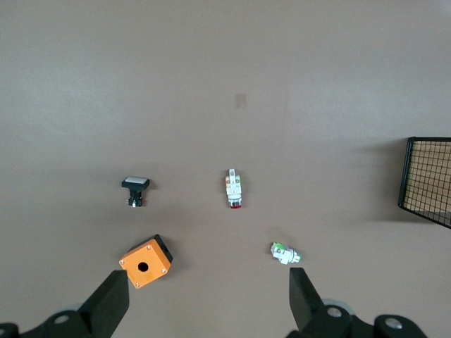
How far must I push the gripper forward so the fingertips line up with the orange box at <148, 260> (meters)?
Roughly 0.378 meters
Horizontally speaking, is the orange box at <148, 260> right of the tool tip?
No
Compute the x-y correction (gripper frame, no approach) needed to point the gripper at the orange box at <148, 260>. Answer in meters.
Left: 0.152 meters, down: 0.152 meters
